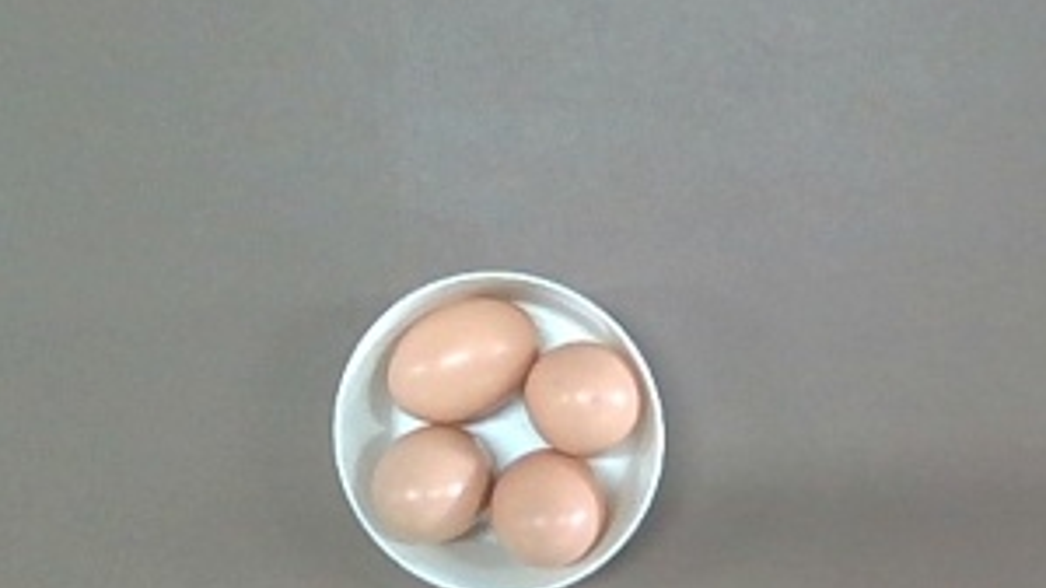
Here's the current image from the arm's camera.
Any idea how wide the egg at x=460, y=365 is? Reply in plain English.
About 5.2 centimetres.
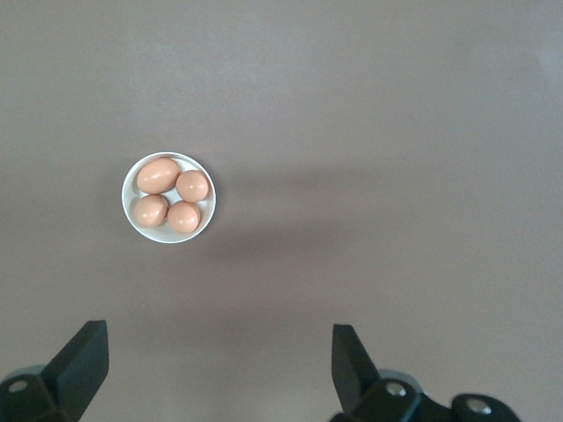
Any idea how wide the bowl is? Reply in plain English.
About 12.1 centimetres.
